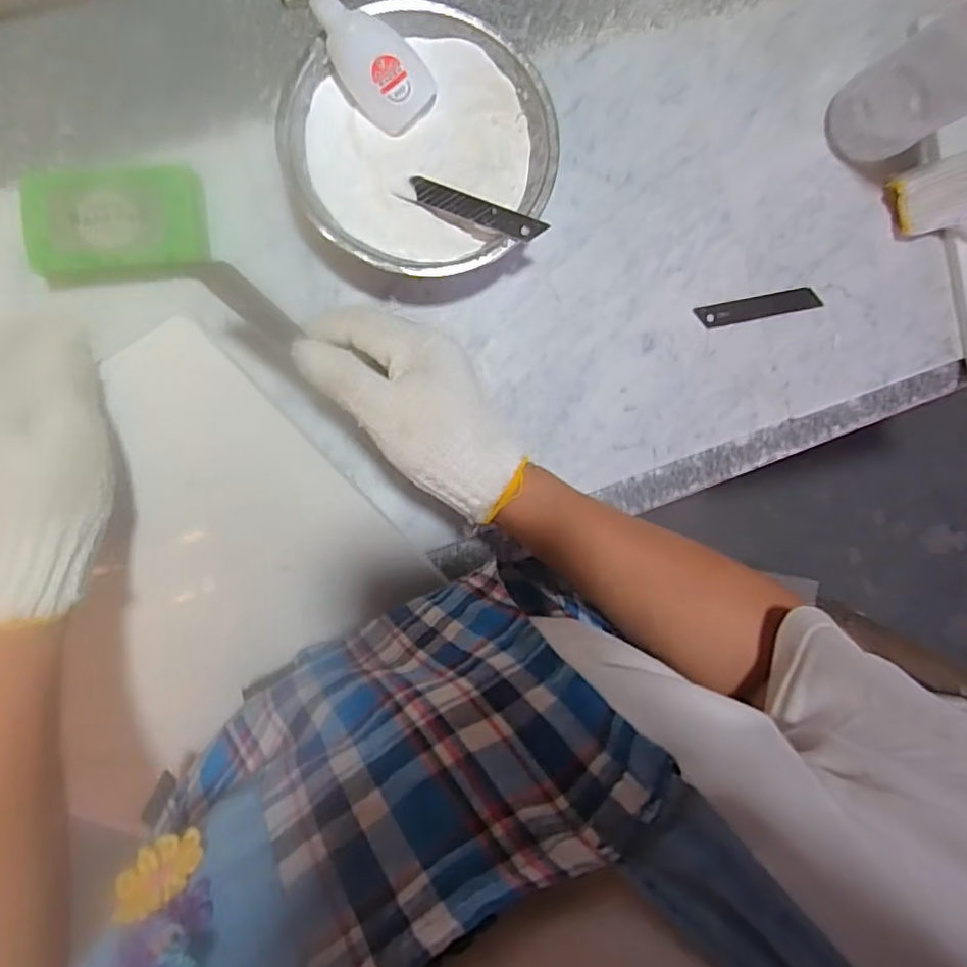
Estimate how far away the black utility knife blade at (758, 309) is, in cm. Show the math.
Edge pixels: (698, 320), (817, 296)
Real size ~ 9.1 cm
Apparent size = sqrt((817 - 698)**2 + (320 - 296)**2) = 121 px
Focal length ~ 610 px
Depth = focal length * real size / apparent size = 610 * 9.1 / 121 = 45.9 cm
